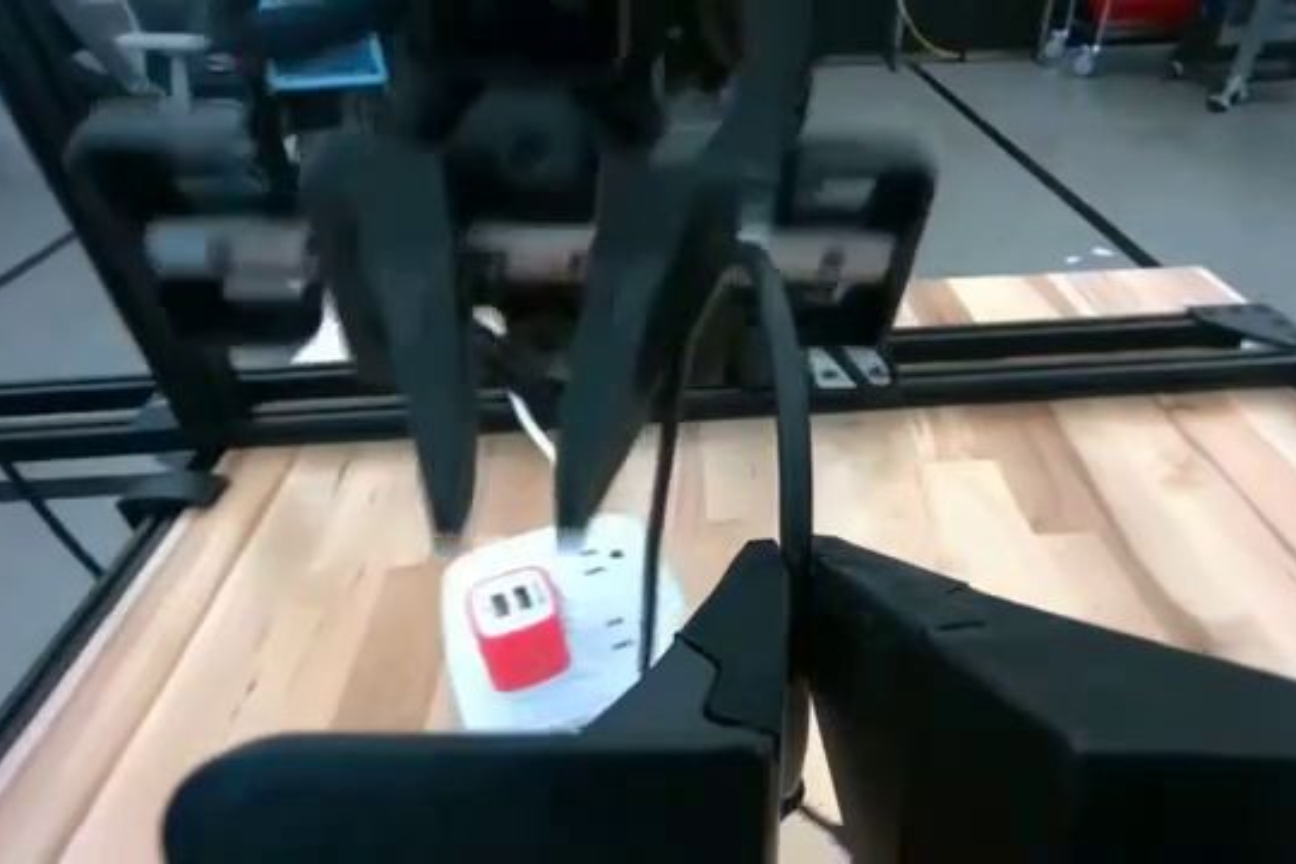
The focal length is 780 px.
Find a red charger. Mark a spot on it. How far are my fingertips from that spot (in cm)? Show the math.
Where the fingertips would meet: pixel (777, 568), depth ~ 10.9 cm
Red charger: pixel (514, 601), depth ~ 30.2 cm
Ahead = object depth - fingertip depth = 30.2 - 10.9 = 19.3 cm
Right of the fingertips ~ -8.3 cm
Down from the fingertips ~ 4.6 cm
Total distance = sqrt(ahead**2 + right**2 + down**2) = sqrt(19.3**2 + (-8.3)**2 + 4.6**2) = 21.5 cm
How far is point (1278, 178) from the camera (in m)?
2.766
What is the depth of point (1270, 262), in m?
2.249
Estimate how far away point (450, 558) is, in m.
0.426
